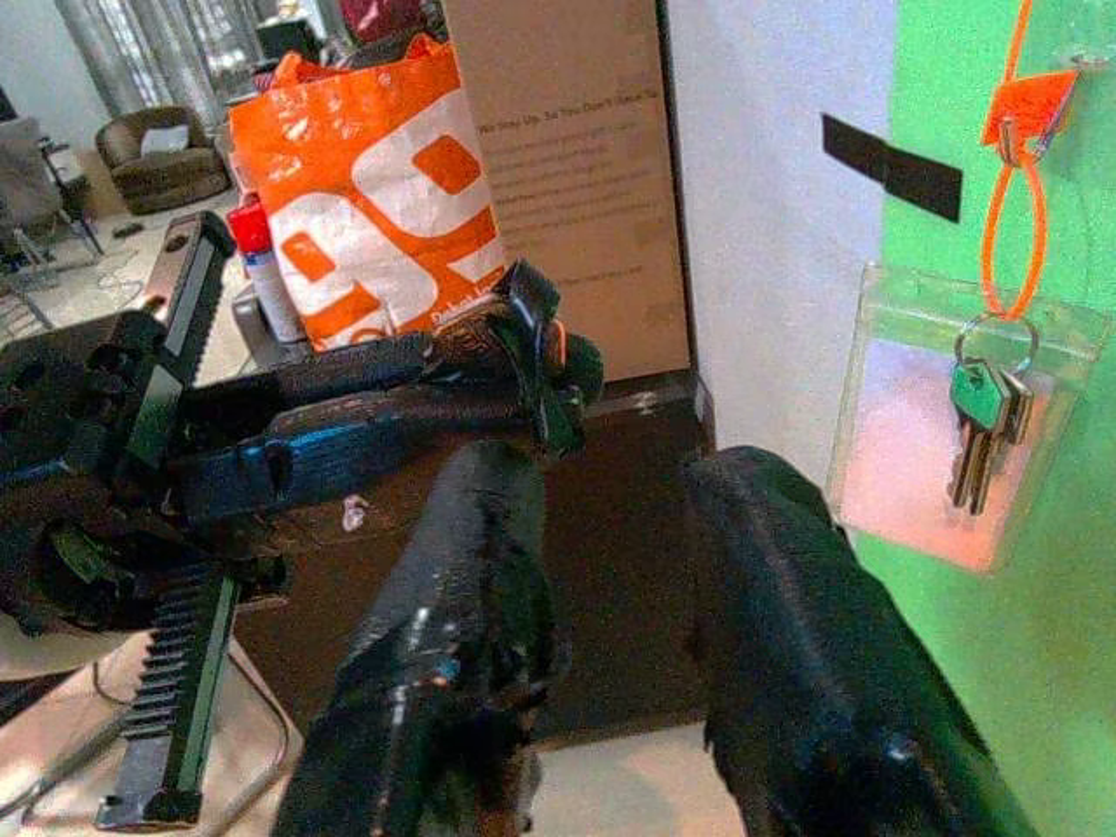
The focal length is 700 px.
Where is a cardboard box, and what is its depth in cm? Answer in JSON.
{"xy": [564, 74], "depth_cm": 55.2}
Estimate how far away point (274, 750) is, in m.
1.01
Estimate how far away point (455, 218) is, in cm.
73.6
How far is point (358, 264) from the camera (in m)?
0.76
